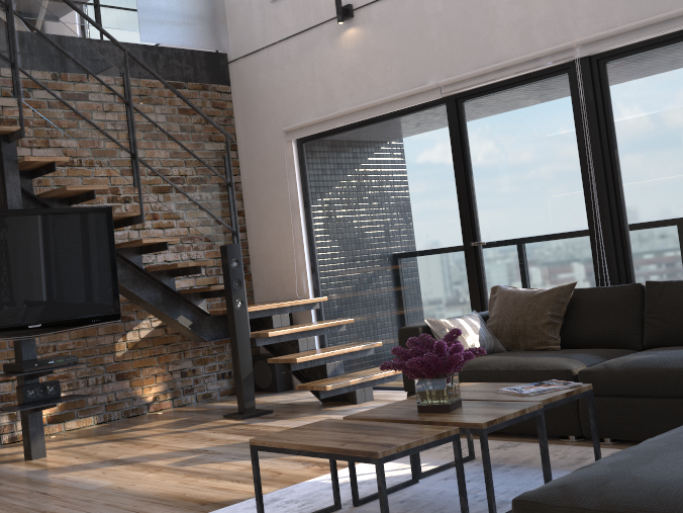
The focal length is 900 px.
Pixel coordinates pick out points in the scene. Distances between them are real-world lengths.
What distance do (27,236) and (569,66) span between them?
137 inches

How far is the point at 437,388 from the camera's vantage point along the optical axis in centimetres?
341

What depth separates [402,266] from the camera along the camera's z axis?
6.67 m

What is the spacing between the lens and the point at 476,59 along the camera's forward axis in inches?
237

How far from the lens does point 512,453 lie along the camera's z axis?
4205 millimetres

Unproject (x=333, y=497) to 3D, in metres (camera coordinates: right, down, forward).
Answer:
(-0.03, 0.94, 3.53)

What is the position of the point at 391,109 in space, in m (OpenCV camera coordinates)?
(0.36, -1.07, 6.53)

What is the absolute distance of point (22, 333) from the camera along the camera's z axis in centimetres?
525

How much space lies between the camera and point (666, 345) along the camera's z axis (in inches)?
184

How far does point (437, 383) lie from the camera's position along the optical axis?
3.42 metres

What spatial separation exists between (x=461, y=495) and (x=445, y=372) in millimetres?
544

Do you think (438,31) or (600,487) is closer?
(600,487)

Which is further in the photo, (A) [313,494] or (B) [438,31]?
(B) [438,31]

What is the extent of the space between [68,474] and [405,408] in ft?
7.22

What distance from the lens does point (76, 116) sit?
561 cm

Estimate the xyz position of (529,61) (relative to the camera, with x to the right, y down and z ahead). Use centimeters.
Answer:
(119, -124, 572)

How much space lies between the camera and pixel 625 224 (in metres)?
5.46

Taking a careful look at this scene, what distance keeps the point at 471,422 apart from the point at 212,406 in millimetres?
4116

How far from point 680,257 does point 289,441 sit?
305 centimetres

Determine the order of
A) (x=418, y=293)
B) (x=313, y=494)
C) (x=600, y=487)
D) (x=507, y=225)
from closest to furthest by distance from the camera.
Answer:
1. (x=600, y=487)
2. (x=313, y=494)
3. (x=507, y=225)
4. (x=418, y=293)

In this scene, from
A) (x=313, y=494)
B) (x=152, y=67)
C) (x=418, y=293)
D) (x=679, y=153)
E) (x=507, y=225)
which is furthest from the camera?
(x=152, y=67)

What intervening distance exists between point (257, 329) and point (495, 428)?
161 inches

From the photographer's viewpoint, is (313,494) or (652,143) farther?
(652,143)
